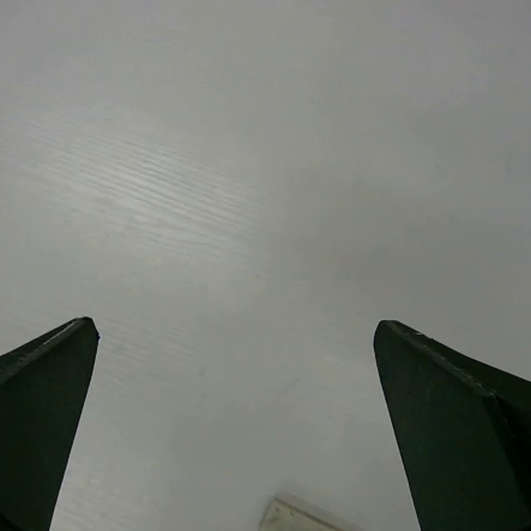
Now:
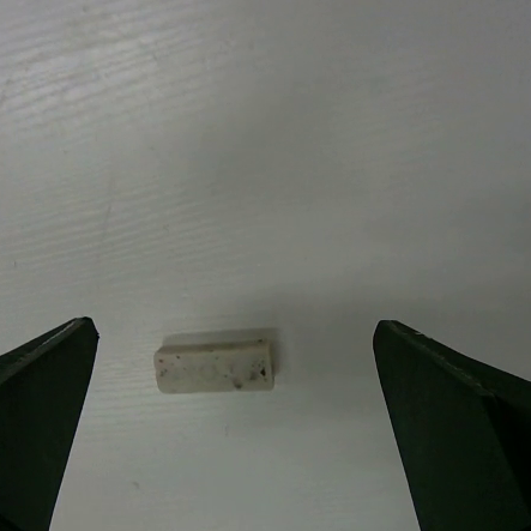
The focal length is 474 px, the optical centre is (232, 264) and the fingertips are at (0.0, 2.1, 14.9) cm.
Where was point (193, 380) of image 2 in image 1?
out of view
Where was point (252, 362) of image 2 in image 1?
out of view
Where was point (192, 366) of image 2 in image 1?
[298, 526]
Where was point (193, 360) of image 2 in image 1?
[302, 522]
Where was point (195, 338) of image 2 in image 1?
[305, 506]
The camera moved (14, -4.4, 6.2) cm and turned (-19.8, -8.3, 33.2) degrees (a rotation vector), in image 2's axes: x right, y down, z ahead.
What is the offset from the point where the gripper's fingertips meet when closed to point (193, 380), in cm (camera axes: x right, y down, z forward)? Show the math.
Same point in image 1: out of view, so can't triangulate
Depth ≈ 21.4 cm
Right of the camera = (x − centre x) × depth ÷ focal length = (193 − 232) × 21.4 ÷ 474 = -1.8 cm
Down from the camera = (y − centre y) × depth ÷ focal length = (380 − 264) × 21.4 ÷ 474 = 5.2 cm
Offset = (right, down, depth) − fingertips = (-1.8, 5.2, 21.4) − (0.0, 2.1, 14.9) = (-1.8, 3.1, 6.5) cm
Between the fingers? no
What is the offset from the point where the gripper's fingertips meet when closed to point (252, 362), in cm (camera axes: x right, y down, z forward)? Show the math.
Same point in image 1: out of view, so can't triangulate
Depth ≈ 20.8 cm
Right of the camera = (x − centre x) × depth ÷ focal length = (252 − 232) × 20.8 ÷ 474 = 0.9 cm
Down from the camera = (y − centre y) × depth ÷ focal length = (362 − 264) × 20.8 ÷ 474 = 4.3 cm
Offset = (right, down, depth) − fingertips = (0.9, 4.3, 20.8) − (0.0, 2.1, 14.9) = (0.9, 2.2, 5.9) cm
Between the fingers? no
